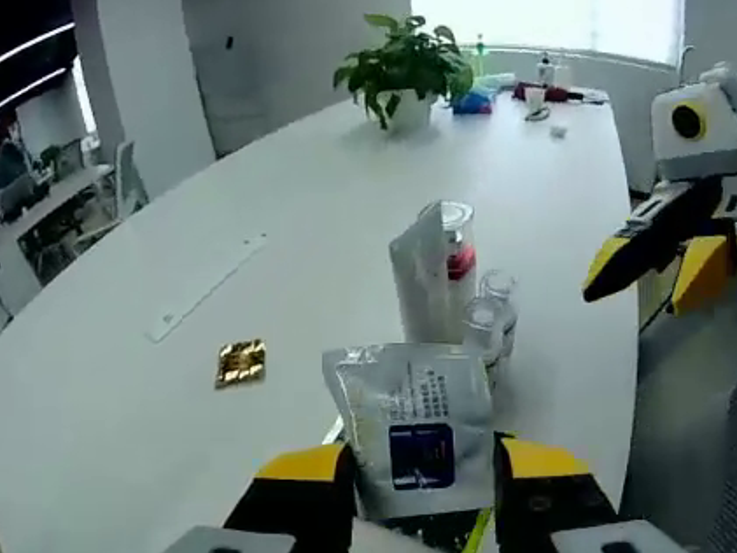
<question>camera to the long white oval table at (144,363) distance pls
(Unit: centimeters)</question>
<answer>43.8 centimeters</answer>
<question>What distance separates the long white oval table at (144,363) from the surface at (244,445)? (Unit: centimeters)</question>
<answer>22.4 centimeters</answer>
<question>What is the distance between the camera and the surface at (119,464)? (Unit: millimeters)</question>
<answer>313 millimeters</answer>
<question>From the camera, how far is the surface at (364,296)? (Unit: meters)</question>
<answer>0.471 meters</answer>
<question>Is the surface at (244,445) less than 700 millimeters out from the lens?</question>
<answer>yep</answer>
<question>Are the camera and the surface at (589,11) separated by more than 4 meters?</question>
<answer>nope</answer>
